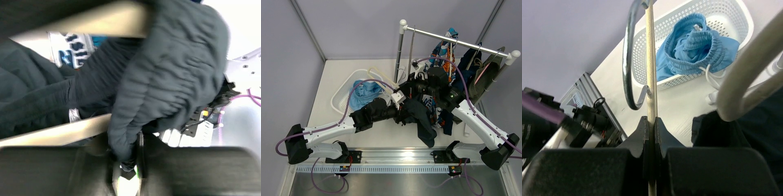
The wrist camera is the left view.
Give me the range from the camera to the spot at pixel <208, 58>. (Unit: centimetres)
Maybe 7.5 cm.
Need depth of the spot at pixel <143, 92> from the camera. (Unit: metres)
Roughly 0.073 m from the viewpoint.
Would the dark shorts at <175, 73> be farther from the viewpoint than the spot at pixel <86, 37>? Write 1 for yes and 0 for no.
0
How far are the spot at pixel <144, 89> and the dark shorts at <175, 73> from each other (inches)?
Looks like 0.6 in.
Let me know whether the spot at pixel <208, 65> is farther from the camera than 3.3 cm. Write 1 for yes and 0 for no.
1
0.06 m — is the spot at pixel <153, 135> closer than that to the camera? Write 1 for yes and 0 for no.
0
